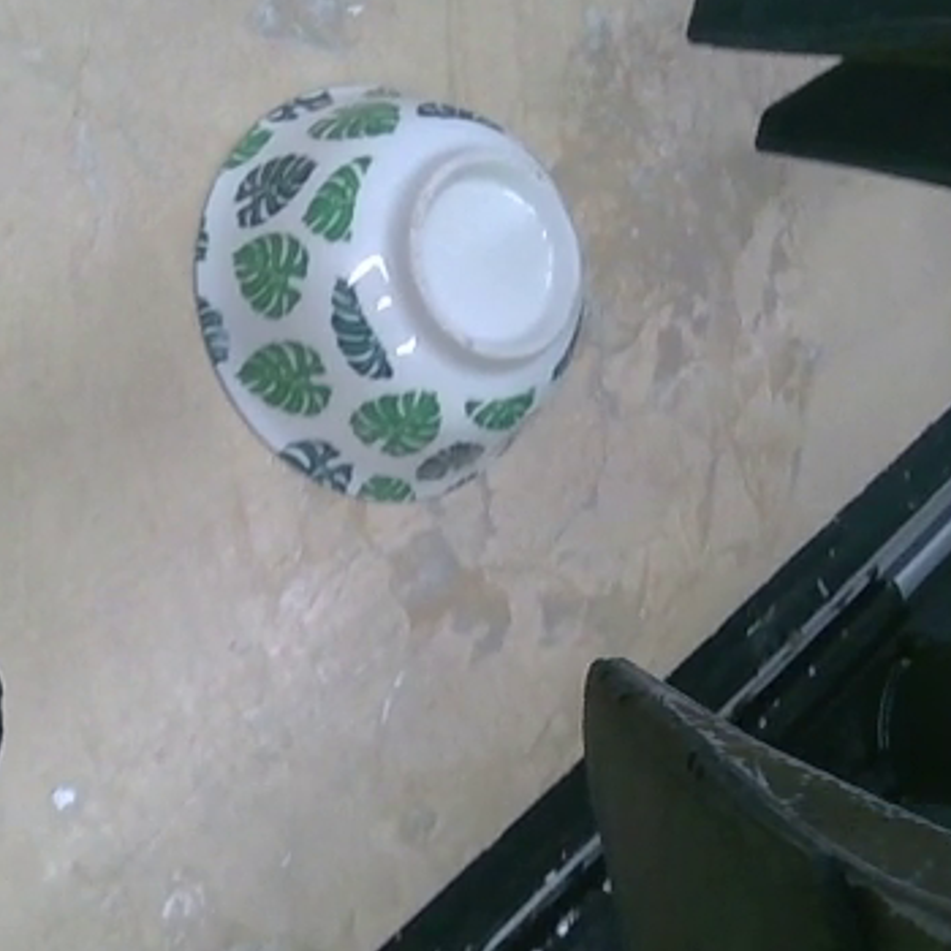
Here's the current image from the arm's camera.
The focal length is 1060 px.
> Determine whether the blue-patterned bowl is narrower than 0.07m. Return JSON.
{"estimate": false}
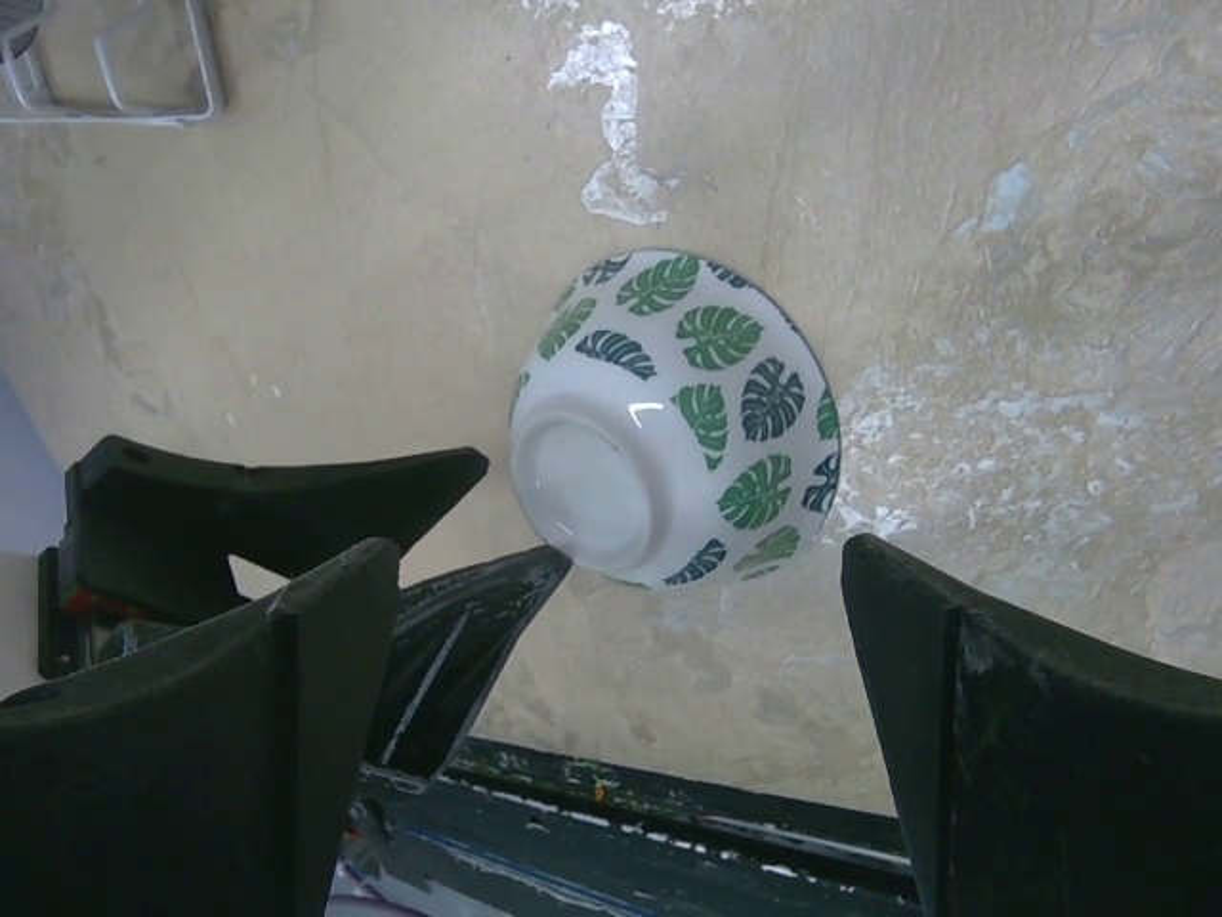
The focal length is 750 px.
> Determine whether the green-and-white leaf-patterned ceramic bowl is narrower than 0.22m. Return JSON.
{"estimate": true}
